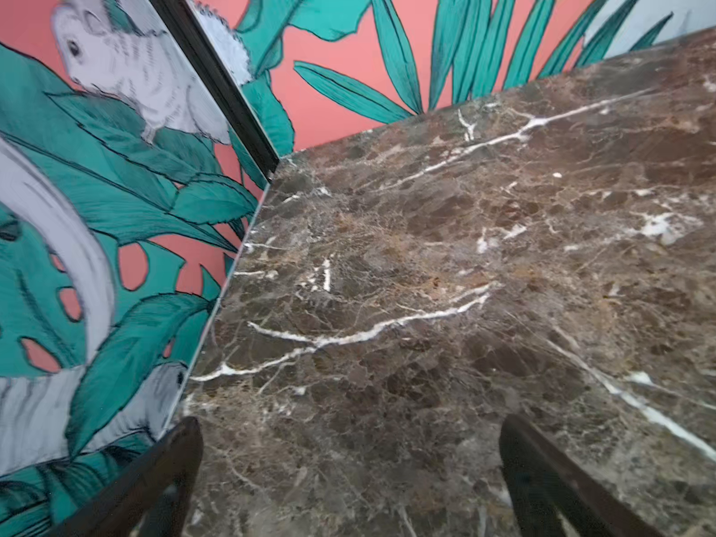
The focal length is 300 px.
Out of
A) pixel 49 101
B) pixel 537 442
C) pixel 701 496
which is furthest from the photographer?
pixel 49 101

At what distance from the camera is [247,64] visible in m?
0.431

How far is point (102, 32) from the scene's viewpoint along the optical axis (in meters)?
0.316

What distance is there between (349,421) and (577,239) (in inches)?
8.48

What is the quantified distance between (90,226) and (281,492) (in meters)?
0.281

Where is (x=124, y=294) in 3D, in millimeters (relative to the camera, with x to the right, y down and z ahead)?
(-236, 24, 300)

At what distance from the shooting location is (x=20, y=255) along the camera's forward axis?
23.4cm

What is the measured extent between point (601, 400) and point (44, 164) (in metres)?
0.450

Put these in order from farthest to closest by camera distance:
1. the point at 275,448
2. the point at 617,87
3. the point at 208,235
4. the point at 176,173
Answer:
1. the point at 208,235
2. the point at 176,173
3. the point at 617,87
4. the point at 275,448

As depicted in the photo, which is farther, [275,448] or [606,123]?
[606,123]

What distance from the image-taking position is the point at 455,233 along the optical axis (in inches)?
11.02

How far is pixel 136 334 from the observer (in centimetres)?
30.6

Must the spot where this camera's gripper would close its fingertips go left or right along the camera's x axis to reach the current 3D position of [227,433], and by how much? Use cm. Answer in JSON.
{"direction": "left", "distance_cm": 10.6}

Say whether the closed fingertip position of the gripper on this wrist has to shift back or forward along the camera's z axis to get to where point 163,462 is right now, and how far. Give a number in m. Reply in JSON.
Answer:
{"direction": "back", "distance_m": 0.021}

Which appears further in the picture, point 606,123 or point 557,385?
point 606,123

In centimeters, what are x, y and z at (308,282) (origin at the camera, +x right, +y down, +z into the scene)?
(-5.2, 1.3, 31.2)

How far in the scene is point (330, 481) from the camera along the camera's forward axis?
0.200 m

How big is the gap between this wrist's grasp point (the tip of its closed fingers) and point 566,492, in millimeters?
56

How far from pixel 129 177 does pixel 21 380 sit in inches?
7.73

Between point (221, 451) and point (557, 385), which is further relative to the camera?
point (221, 451)

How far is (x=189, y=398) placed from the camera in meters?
0.279

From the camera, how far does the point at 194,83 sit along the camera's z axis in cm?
42.1

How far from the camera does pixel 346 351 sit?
0.821 feet

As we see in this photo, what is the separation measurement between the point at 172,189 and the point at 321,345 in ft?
0.890

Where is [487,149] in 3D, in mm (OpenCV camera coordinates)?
(142, -122, 330)

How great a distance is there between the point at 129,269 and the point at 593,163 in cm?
45.6

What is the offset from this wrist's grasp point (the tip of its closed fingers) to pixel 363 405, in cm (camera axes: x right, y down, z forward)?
(0.5, 4.5, 12.5)
